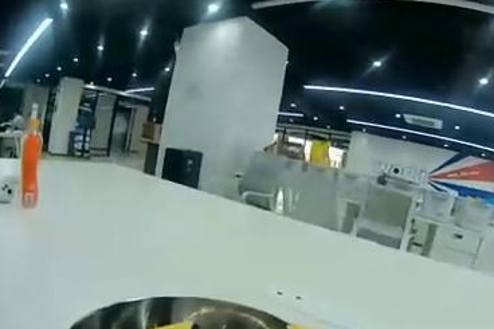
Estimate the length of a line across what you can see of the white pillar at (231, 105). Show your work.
Actual span ≈ 144.5 cm
Edges: (169, 94), (276, 114)
Apparent span = √((276 - 169)² + (114 - 94)²) = 109 px
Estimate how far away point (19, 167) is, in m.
1.099
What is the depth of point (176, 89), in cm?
341.0
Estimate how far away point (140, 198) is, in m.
1.009
